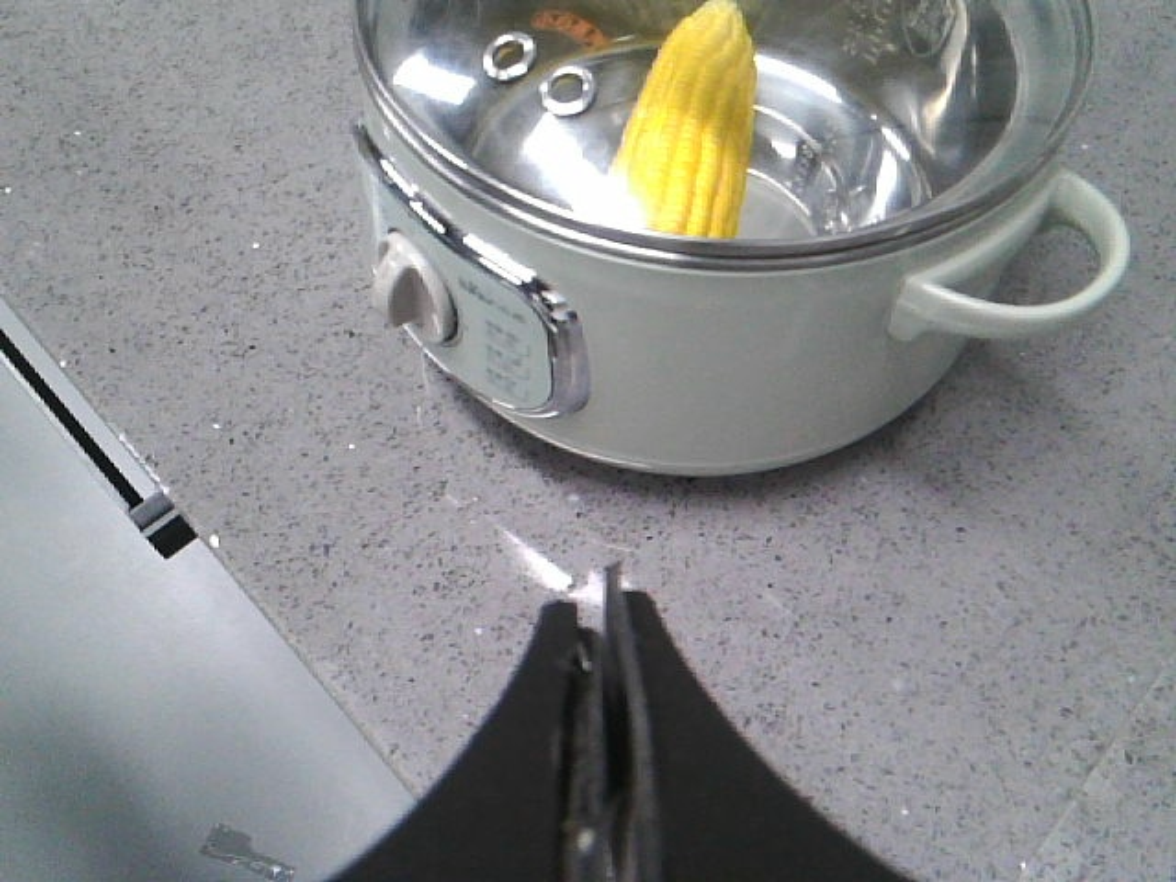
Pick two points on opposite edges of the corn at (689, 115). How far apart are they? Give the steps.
Physical span ≈ 4.5 cm
Edges: (633, 108), (753, 124)
Apparent span = sqrt((753 - 633)^2 + (124 - 108)^2) = 121 px
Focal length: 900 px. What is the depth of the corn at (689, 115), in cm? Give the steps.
Distance from the camera = focal length * physical span / apparent span = 900 * 4.5 / 121 = 33.5 cm
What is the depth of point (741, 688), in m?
0.313
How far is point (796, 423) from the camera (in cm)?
29.9
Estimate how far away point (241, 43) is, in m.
0.500
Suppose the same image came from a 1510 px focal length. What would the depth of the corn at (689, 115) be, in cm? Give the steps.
Distance from the camera = focal length * physical span / apparent span = 1510 * 4.5 / 121 = 56.2 cm
